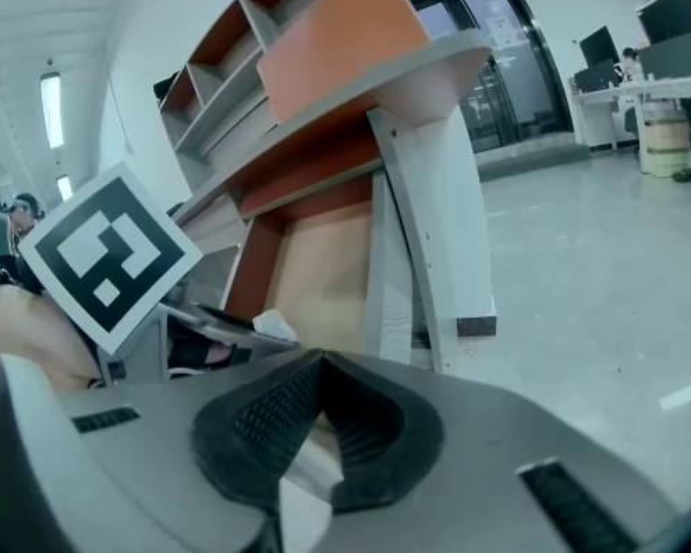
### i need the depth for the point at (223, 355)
About 11.2 centimetres.

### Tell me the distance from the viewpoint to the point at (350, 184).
About 21.2 centimetres.

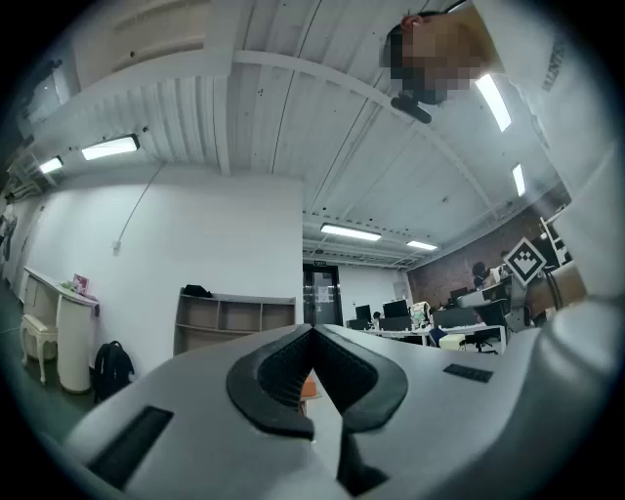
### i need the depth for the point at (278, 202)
About 159.2 centimetres.

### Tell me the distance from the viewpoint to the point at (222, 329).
About 85.6 centimetres.

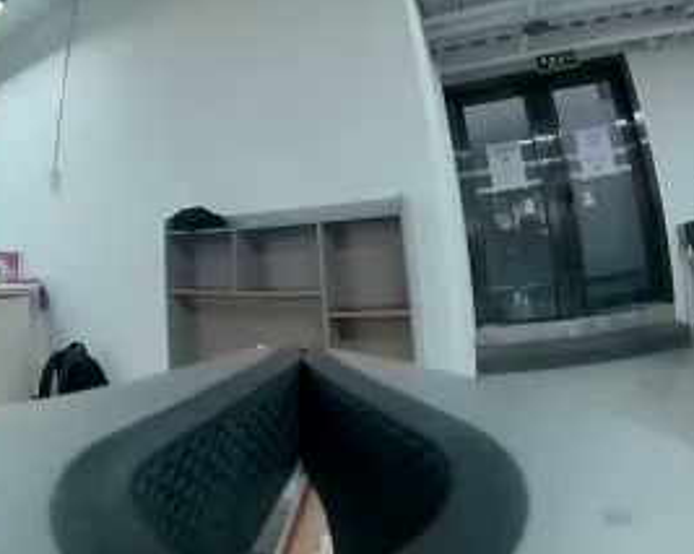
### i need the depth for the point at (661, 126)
About 296.2 centimetres.

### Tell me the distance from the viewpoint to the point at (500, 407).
About 8.9 centimetres.

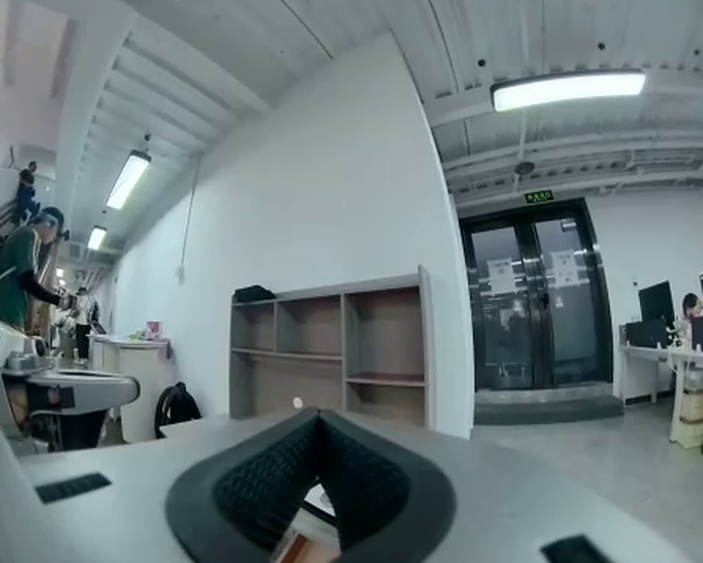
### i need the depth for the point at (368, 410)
About 78.8 centimetres.

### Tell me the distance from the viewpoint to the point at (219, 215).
About 145.3 centimetres.

